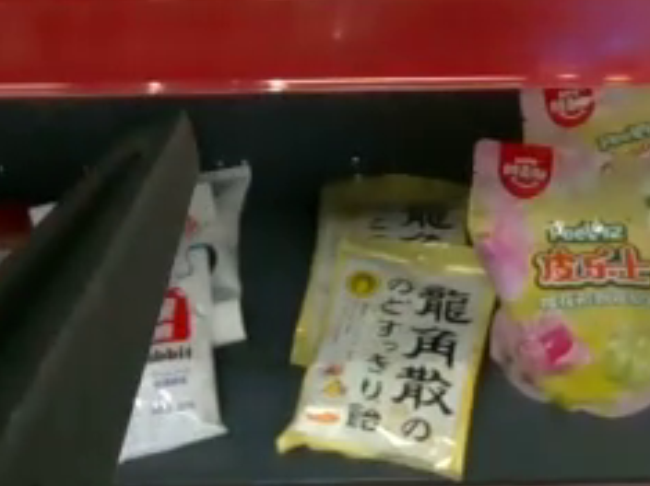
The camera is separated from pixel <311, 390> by 679 mm.
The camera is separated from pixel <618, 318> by 595 mm.
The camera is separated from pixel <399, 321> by 702 mm.
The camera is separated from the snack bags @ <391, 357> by 685 mm.
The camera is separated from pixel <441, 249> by 740 mm.
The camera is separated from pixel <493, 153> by 579 mm.
